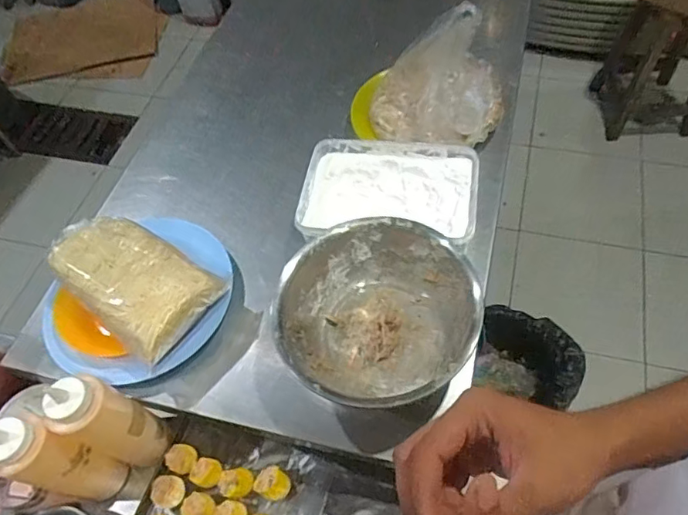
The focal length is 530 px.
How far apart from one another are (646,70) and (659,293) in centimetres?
99.8

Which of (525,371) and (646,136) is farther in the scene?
(646,136)

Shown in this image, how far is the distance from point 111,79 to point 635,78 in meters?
2.152

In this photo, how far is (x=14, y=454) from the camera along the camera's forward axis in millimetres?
545

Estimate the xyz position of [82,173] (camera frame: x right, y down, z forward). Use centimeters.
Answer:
(-101.4, -32.9, 213.5)

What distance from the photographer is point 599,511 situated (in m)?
0.350

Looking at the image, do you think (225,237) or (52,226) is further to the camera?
(52,226)

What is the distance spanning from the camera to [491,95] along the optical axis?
30.54 inches

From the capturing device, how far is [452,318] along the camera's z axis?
64.0 centimetres

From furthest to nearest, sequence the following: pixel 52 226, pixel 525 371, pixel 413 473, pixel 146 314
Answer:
pixel 52 226 → pixel 525 371 → pixel 146 314 → pixel 413 473

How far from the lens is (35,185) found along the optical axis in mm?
2107

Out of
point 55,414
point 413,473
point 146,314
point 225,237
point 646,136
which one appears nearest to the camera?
point 413,473

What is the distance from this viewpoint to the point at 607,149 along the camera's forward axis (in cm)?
193.6

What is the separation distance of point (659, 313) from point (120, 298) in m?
1.687

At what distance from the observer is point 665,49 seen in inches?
82.00

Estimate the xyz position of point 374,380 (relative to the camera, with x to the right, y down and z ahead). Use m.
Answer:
(0.037, 0.148, 0.635)

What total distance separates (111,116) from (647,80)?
2218 mm

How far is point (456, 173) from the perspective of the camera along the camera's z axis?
28.76 inches

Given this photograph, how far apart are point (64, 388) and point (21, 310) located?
189.2 cm

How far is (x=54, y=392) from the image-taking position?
21.52 inches

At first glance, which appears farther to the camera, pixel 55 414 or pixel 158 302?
pixel 158 302

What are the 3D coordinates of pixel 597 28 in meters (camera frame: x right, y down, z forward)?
(1.071, -0.968, 2.166)

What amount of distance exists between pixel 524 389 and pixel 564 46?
1.666 m
